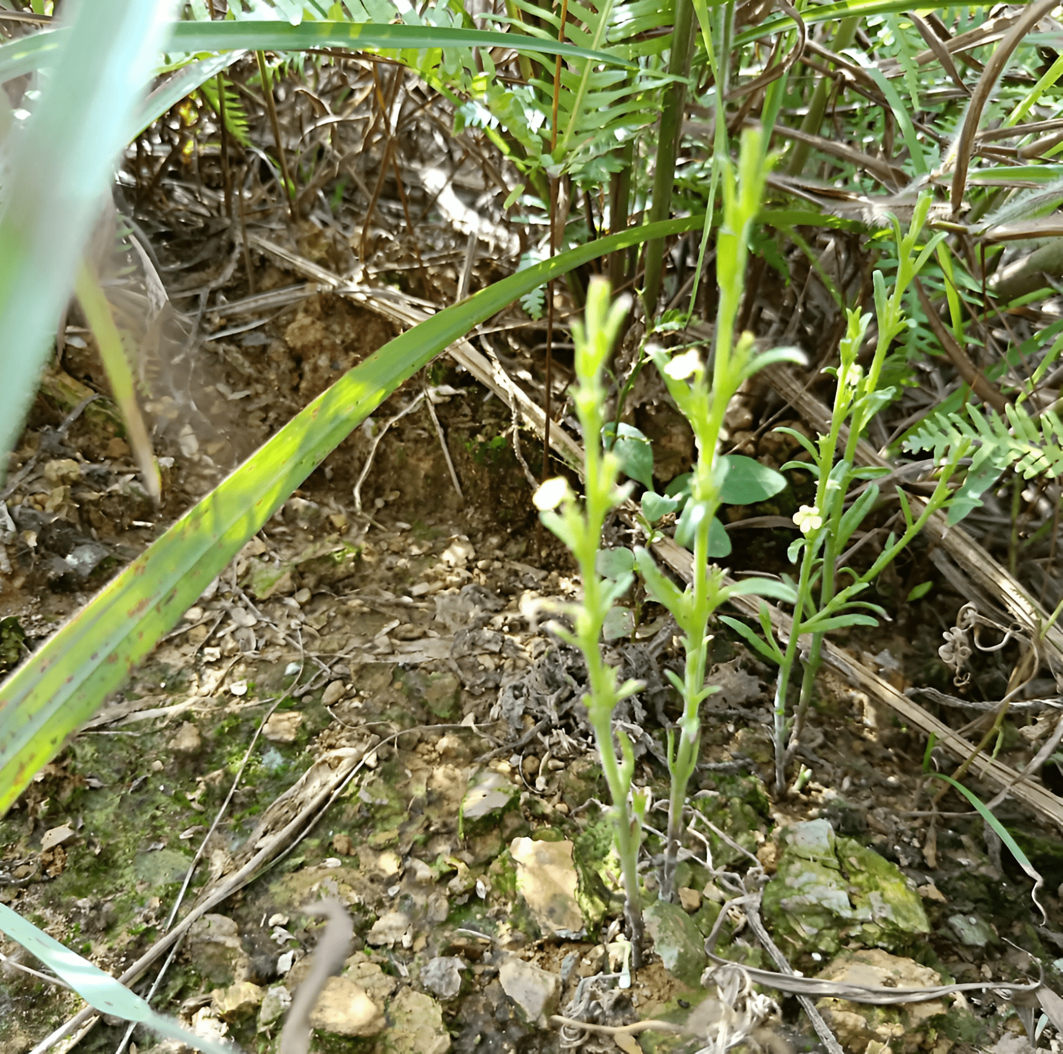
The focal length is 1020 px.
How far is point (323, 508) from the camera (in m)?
0.417
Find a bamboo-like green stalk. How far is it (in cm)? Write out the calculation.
Pixel: (600, 586)
Opposite edges: (589, 289), (637, 964)
Apparent span = √((637 − 589)² + (964 − 289)²) = 677 px
Physical span ≈ 13.8 cm
Distance = focal length × physical span / apparent span = 1020 × 13.8 / 677 = 20.8 cm
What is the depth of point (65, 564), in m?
0.366
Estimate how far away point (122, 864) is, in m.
0.304
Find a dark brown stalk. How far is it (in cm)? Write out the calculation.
Pixel: (277, 134)
Opposite edges: (259, 51), (293, 221)
Apparent span = √((293 − 259)² + (221 − 51)²) = 173 px
Physical span ≈ 7.3 cm
Distance = focal length × physical span / apparent span = 1020 × 7.3 / 173 = 43.0 cm
